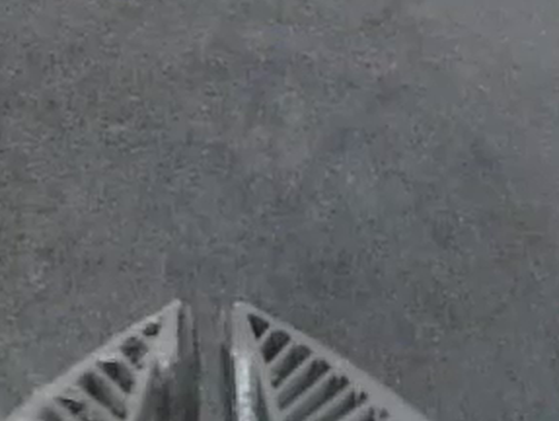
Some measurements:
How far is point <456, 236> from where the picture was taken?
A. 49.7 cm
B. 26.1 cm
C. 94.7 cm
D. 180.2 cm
B.
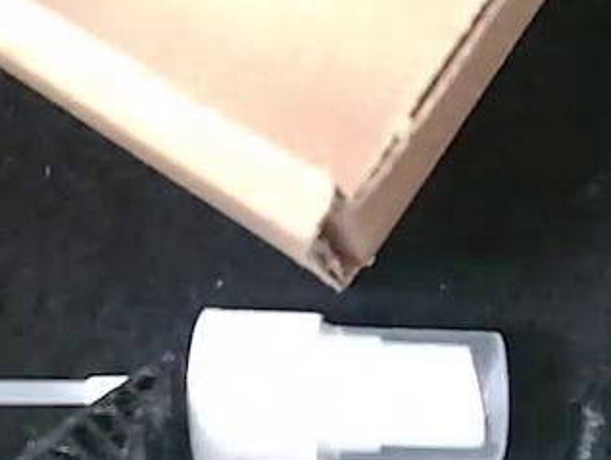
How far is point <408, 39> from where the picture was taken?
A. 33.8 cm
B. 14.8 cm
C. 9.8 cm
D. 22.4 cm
B.
